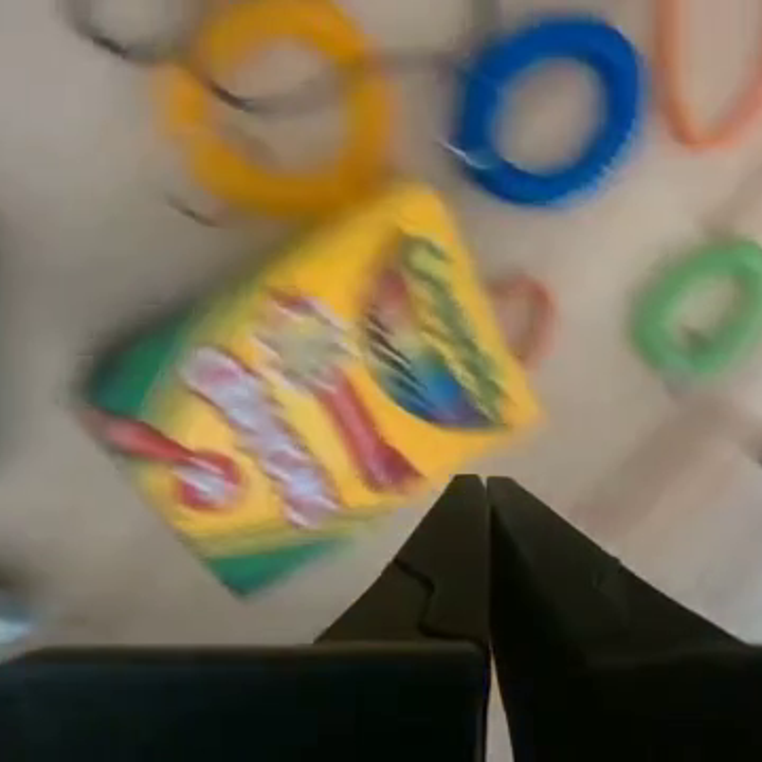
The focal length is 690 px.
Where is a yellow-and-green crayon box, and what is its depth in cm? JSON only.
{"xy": [312, 398], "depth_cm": 16.7}
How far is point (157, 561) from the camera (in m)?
0.205
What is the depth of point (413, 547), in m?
0.079
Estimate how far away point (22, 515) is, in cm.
18.6
